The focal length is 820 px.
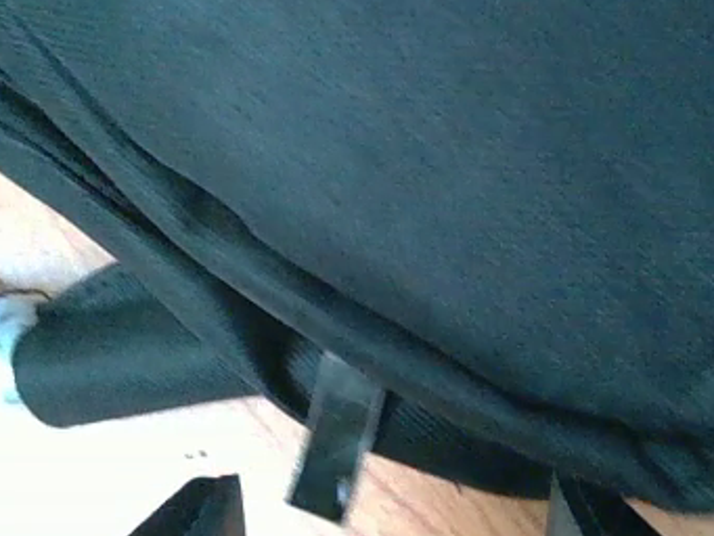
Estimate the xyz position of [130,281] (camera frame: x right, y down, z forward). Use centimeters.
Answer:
(-3.7, 0.2, 13.5)

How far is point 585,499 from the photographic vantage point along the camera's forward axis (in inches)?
3.42

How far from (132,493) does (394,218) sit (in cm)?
9.8

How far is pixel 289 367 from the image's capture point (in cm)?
10.5

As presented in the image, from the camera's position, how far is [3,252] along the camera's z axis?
15.7 cm

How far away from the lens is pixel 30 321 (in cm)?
14.1

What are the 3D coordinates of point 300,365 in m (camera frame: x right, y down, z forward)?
(-0.007, 0.012, 0.105)

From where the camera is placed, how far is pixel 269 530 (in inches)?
5.65

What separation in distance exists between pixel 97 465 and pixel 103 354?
0.030 metres

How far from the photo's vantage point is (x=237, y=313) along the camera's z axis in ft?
0.335

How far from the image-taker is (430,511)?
0.138 metres

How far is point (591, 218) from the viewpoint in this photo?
0.225 ft

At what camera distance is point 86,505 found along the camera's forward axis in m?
0.150

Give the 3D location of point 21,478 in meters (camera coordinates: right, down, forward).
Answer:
(-0.061, 0.038, 0.153)
